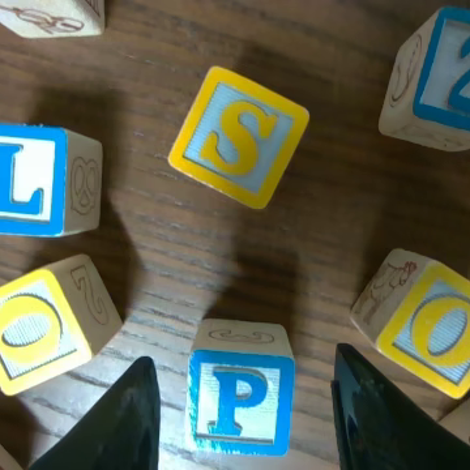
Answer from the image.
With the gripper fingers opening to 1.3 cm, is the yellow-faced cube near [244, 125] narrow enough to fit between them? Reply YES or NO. NO.
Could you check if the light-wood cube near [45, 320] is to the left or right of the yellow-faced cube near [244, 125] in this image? Left.
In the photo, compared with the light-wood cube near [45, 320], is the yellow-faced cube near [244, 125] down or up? Up.
